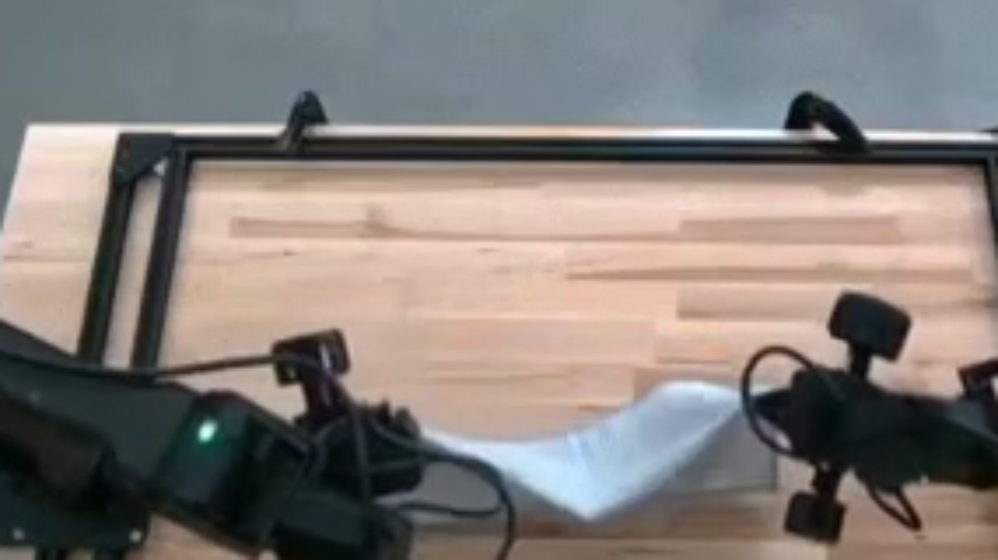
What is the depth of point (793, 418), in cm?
77.5
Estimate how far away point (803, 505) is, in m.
0.805
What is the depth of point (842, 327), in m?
0.829
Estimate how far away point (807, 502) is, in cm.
80.5
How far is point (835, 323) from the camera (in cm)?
83.4
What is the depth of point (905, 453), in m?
0.691
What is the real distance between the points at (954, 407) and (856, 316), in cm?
15.3
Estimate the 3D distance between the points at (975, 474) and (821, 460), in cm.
9.9
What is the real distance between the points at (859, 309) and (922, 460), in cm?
17.0
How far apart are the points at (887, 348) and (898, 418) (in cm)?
15.8
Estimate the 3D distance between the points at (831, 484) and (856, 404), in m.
0.078
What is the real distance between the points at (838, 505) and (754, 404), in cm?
11.2
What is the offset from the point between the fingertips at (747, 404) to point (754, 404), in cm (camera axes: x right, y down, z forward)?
0.5, 0.0, -0.5
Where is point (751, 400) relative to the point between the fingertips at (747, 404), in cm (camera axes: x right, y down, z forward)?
0.1, -0.3, -0.8
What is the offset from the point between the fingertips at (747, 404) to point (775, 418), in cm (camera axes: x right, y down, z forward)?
1.6, 0.8, -3.4
